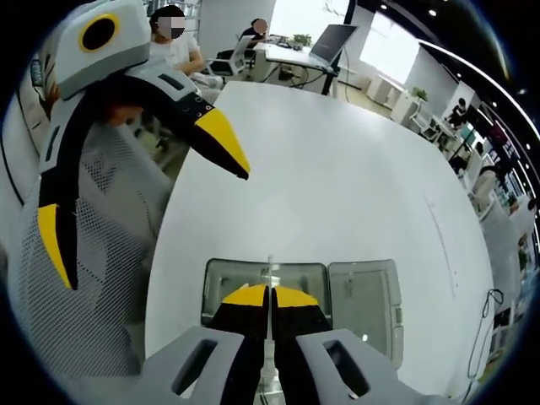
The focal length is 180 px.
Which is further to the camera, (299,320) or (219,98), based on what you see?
(219,98)

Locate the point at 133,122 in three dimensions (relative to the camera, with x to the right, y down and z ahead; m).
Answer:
(-1.406, -0.857, 1.278)

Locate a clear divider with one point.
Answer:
(270, 272)

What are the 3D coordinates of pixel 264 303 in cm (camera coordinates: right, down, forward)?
(-0.3, 5.1, 8.4)

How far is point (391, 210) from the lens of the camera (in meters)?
0.292

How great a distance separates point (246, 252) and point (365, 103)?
13.643 feet

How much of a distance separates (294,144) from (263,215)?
18.1cm

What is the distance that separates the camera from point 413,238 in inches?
10.37

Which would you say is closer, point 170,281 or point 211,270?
point 211,270

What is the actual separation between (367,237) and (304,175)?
0.482ft

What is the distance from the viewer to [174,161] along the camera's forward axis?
1.217 metres

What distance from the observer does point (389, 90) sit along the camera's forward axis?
2906 mm

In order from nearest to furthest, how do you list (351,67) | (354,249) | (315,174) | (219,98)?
(354,249) → (315,174) → (219,98) → (351,67)

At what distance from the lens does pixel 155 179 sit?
0.217 meters

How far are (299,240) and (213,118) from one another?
0.594 ft

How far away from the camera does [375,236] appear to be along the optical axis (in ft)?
0.826

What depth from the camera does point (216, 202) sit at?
0.793ft

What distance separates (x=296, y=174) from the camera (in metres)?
0.296
